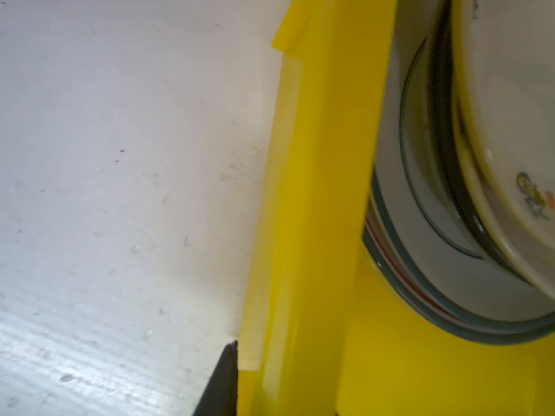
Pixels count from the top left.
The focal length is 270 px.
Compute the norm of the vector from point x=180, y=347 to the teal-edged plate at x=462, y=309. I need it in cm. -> About 13.5 cm.
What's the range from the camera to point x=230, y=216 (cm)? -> About 14.0 cm.
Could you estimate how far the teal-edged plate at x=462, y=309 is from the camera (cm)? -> About 12.4 cm.
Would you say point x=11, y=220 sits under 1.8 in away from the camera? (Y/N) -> N.
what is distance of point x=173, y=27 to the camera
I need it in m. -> About 0.129 m.
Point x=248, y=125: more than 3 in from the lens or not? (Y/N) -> Y.
